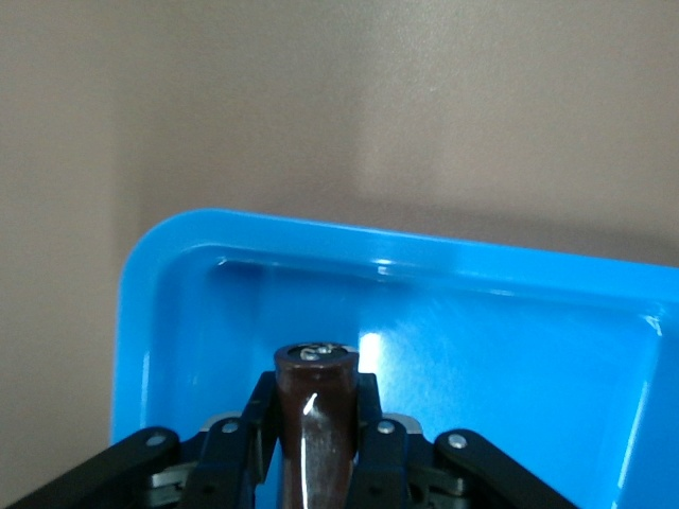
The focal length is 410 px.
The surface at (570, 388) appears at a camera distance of 8 in.
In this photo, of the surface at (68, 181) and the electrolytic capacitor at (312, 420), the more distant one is the surface at (68, 181).
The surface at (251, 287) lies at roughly 7 in from the camera.
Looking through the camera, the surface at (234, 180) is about 7 in away.
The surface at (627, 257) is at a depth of 7 in.
